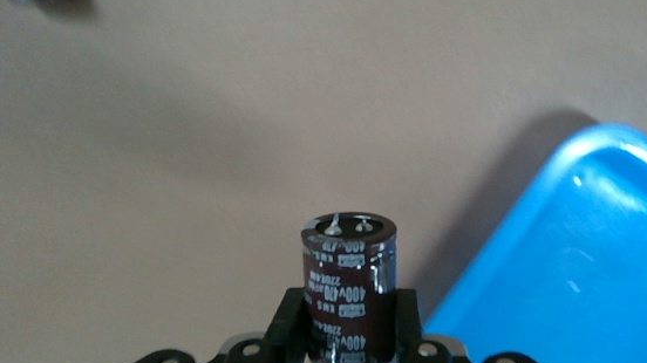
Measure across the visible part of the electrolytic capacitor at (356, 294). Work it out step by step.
Actual span ≈ 2.8 cm
Endpoints: (305, 294), (393, 294)
Span in the image = 393 - 305 = 88 px
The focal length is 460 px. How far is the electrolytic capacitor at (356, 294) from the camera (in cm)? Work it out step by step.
Depth = focal length × actual span / span in the image = 460 × 2.8 / 88 = 14.6 cm
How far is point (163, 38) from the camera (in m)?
0.258
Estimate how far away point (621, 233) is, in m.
0.291
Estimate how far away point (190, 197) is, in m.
0.280
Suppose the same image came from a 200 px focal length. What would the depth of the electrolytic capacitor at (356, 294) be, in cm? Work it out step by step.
Depth = focal length × actual span / span in the image = 200 × 2.8 / 88 = 6.4 cm
